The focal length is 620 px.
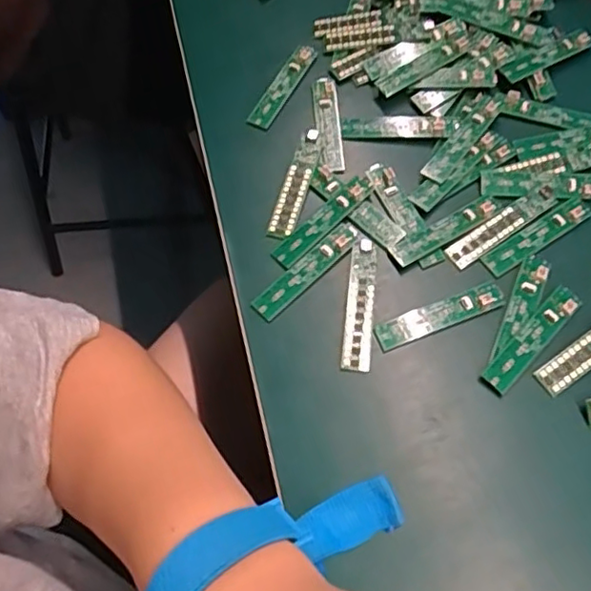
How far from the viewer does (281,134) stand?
1.480 feet

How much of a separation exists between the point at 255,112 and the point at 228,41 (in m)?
0.07

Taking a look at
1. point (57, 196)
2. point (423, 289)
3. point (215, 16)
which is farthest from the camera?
point (57, 196)

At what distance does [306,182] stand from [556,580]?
28.3 centimetres

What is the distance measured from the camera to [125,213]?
3.674ft

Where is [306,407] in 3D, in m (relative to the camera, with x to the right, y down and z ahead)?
(0.007, 0.067, 0.370)

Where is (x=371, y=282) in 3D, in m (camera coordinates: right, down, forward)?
(0.049, -0.008, 0.398)

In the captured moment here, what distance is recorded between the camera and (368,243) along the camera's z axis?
405 mm

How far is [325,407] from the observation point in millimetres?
370

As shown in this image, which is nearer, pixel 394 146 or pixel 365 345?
pixel 365 345

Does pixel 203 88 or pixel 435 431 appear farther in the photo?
pixel 203 88

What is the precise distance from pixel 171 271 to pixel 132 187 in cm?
21.6

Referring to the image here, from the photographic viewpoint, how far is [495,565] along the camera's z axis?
0.33 meters

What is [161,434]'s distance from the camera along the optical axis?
234mm

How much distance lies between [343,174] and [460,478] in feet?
0.71

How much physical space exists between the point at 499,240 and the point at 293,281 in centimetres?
13.8

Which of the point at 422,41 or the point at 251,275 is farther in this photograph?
the point at 422,41

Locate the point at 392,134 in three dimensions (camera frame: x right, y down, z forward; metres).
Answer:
(0.070, -0.117, 0.451)

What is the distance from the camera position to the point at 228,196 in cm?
44.5

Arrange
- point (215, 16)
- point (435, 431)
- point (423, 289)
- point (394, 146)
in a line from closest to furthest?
point (435, 431)
point (423, 289)
point (394, 146)
point (215, 16)

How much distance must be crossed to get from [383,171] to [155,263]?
849 millimetres

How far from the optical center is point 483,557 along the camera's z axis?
0.33 meters

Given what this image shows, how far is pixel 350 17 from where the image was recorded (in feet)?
1.63
